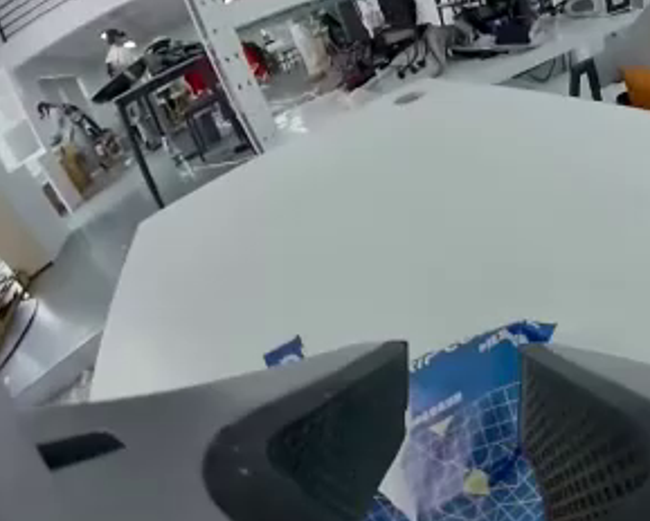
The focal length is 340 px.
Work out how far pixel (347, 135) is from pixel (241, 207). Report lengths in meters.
0.191 meters.
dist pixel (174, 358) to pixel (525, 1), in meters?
1.515 meters.
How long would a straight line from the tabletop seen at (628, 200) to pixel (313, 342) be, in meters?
0.250 meters.
